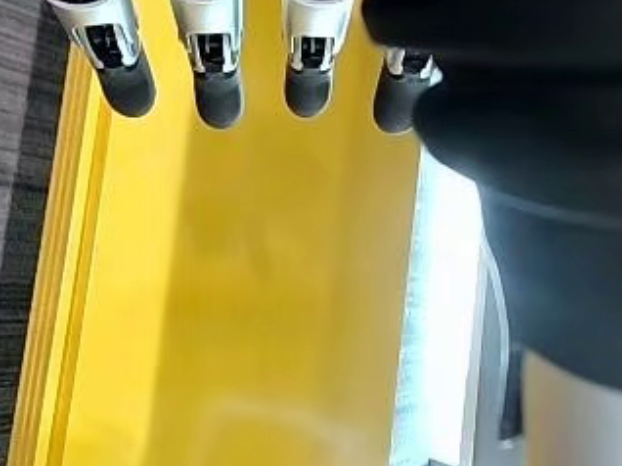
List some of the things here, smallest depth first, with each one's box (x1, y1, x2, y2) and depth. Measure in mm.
black round object: [98, 53, 156, 117]; 169 mm
black round object: [374, 65, 430, 135]; 169 mm
black round object: [194, 69, 244, 129]; 187 mm
black round object: [284, 67, 333, 119]; 189 mm

